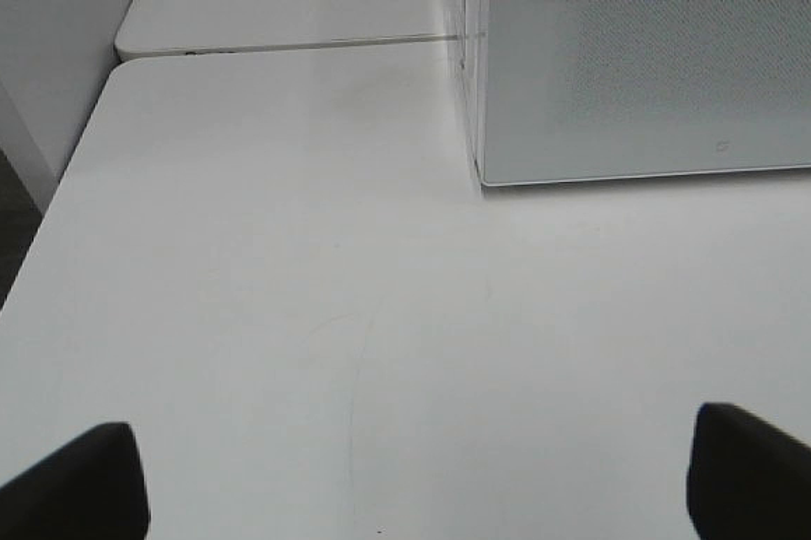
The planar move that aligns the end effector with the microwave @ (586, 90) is 118 mm right and 42 mm up.
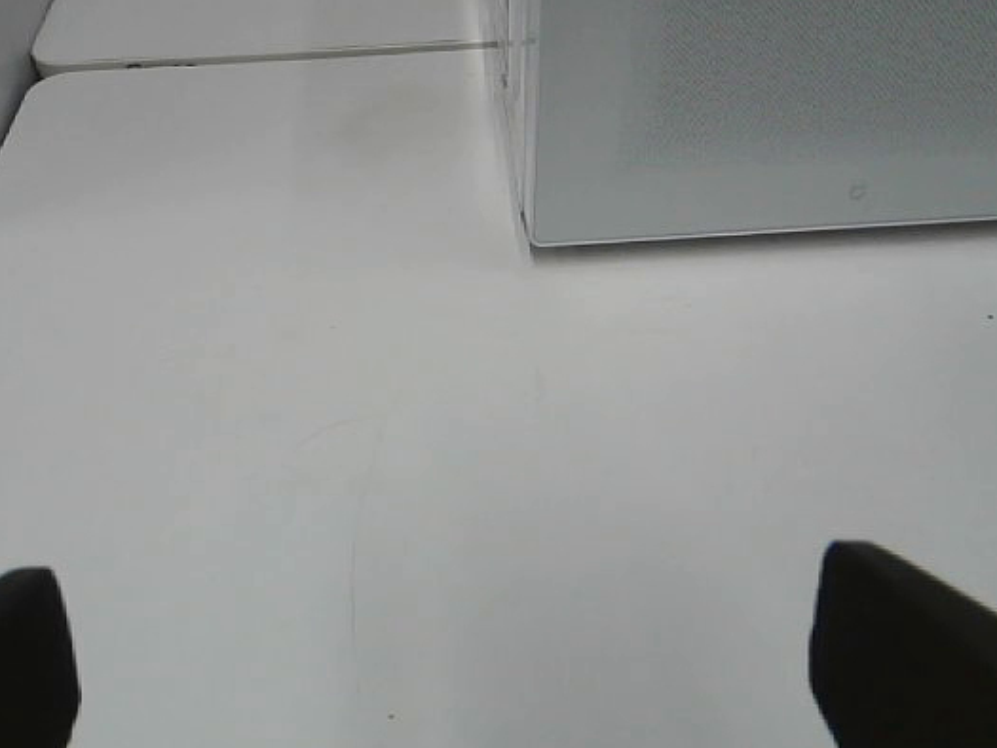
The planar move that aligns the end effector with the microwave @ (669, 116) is 116 mm right and 42 mm up.
